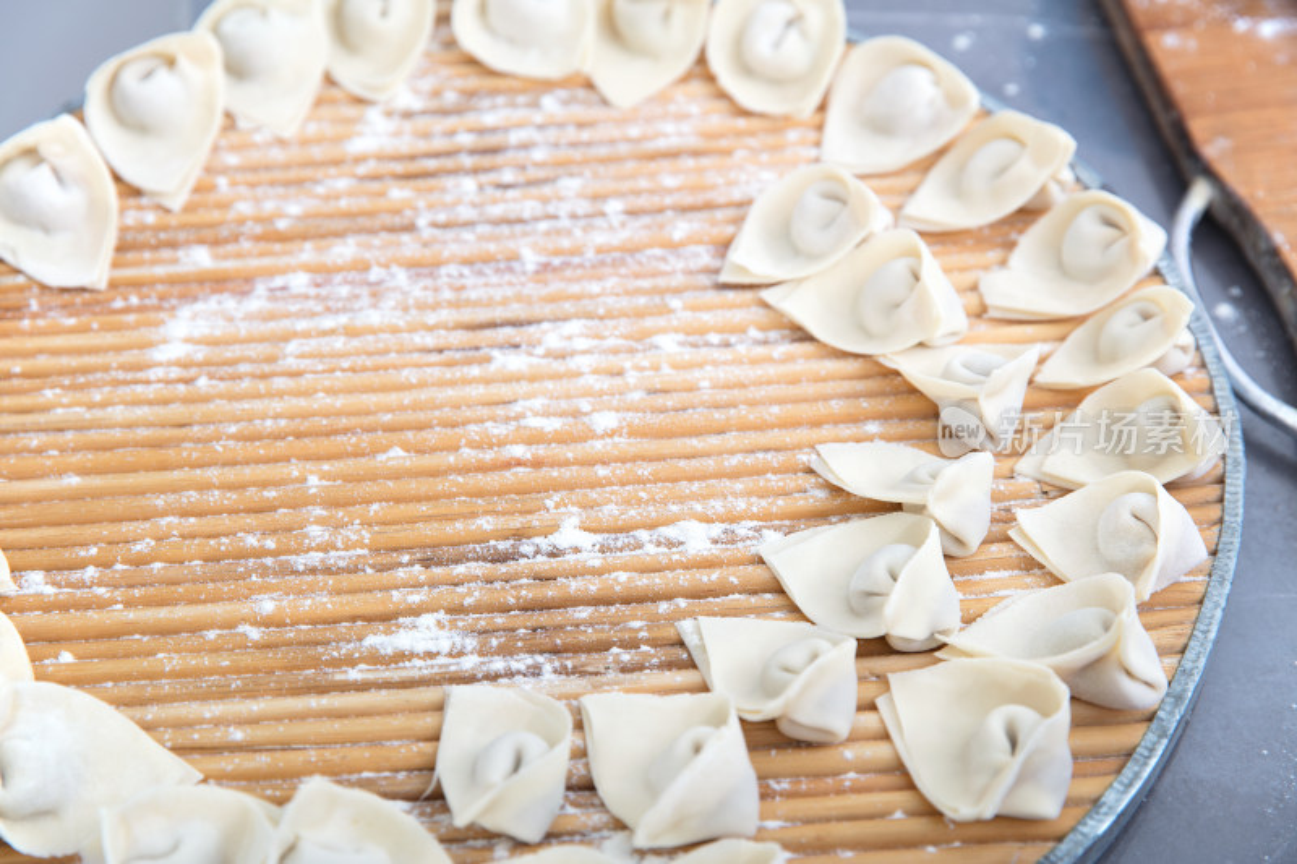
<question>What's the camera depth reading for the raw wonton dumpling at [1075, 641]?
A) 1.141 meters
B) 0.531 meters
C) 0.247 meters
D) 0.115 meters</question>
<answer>B</answer>
